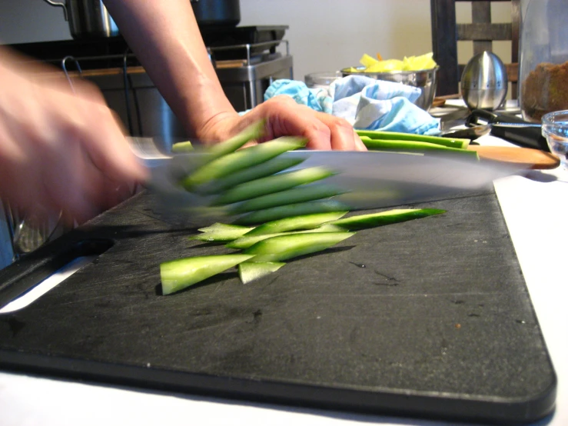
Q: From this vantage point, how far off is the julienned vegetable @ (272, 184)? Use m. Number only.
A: 0.396
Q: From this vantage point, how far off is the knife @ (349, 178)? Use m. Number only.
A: 0.397
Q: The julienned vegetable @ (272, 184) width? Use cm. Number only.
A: 1.4
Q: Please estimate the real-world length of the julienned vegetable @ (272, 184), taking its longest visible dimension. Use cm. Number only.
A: 6.3
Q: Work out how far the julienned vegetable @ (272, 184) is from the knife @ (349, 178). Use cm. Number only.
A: 4.0
